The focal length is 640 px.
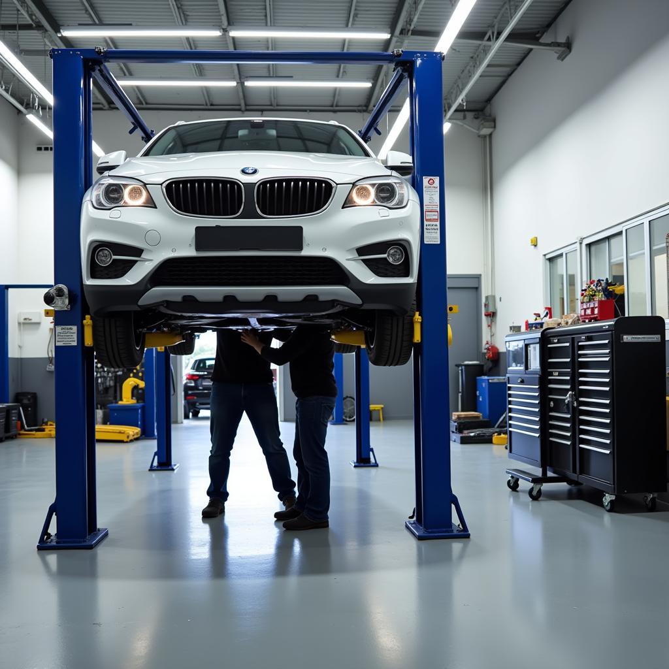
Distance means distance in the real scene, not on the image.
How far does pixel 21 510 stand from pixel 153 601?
2255 mm

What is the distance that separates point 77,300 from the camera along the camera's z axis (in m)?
3.29

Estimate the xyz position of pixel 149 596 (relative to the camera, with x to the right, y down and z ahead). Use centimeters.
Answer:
(-75, 106, 258)

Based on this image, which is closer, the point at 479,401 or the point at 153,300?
the point at 153,300

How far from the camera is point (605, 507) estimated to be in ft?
13.5

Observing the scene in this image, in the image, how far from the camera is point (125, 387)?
9.76 metres

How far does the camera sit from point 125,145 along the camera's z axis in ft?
38.5

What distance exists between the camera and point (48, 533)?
3.36m

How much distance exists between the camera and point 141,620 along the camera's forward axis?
7.64 ft

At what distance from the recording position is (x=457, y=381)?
473 inches

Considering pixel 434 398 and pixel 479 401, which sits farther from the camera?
pixel 479 401

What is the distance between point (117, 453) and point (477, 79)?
7.65 m

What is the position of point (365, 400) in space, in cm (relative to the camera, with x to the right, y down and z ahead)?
(30, 64, 622)

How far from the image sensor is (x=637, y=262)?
698cm

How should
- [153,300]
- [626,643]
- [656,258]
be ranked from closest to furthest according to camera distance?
[626,643] → [153,300] → [656,258]

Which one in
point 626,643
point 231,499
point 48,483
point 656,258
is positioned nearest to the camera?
point 626,643

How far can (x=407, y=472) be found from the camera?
580 cm

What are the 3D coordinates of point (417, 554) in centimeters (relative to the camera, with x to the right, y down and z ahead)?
(41, 108, 312)

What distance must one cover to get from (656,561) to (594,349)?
156 centimetres

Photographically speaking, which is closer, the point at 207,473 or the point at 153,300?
the point at 153,300

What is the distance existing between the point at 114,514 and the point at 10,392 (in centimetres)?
803

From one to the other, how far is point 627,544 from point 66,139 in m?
3.61

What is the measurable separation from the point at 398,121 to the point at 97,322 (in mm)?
6871
